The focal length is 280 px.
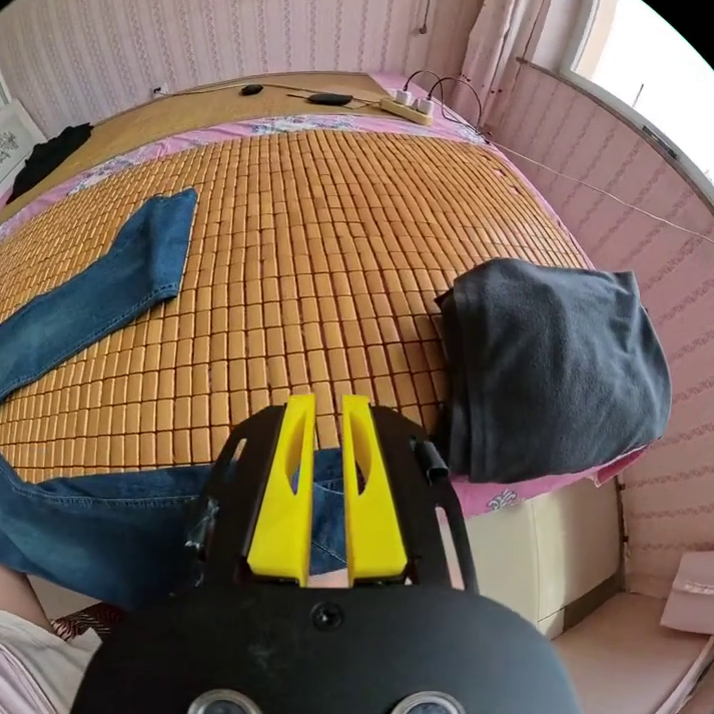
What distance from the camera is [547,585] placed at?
2.117ft

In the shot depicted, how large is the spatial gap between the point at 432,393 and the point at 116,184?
881mm

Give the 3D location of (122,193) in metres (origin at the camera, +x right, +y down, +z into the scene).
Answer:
(-0.536, -0.417, 0.467)

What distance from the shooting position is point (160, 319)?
0.32 meters

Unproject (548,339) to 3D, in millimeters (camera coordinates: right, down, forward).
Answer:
(188, -22, 244)

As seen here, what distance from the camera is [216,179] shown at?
483 millimetres

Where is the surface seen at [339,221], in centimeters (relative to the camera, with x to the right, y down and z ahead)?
(-2.4, -22.2, 43.8)

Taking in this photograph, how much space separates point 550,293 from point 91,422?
0.56 m

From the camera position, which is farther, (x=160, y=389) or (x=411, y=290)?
(x=411, y=290)

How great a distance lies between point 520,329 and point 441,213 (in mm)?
328

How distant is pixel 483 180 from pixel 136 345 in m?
0.78

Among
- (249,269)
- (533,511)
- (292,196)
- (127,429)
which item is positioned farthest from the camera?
(533,511)

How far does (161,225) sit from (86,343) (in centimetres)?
22.2

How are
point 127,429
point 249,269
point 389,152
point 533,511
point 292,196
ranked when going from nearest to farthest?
1. point 127,429
2. point 249,269
3. point 292,196
4. point 389,152
5. point 533,511

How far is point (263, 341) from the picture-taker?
325 millimetres

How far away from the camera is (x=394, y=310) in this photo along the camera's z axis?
364 millimetres

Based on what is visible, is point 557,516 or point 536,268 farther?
point 557,516

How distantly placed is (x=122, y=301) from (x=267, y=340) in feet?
0.80

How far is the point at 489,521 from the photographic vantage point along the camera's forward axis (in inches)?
28.72

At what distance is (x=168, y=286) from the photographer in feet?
1.10

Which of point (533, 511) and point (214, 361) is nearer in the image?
point (214, 361)

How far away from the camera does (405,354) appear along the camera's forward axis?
338 millimetres

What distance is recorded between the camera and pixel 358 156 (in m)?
0.56
